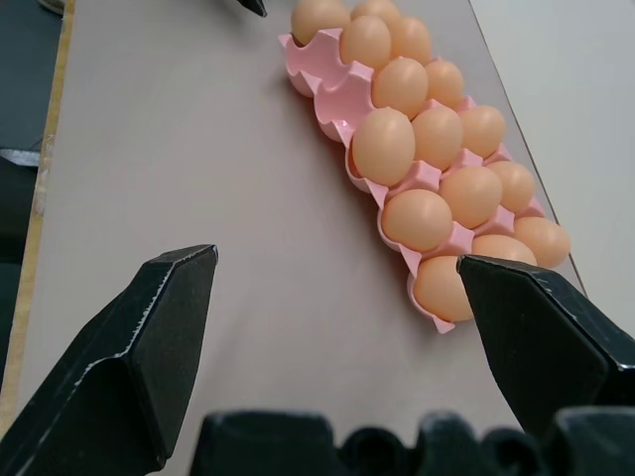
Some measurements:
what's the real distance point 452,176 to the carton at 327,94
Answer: ~10.5 cm.
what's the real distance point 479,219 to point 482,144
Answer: ~6.7 cm.
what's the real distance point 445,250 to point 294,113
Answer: ~14.8 cm.
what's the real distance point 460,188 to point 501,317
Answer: ~18.8 cm.
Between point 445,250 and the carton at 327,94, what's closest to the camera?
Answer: Point 445,250.
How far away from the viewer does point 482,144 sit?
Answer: ~28.9 cm.
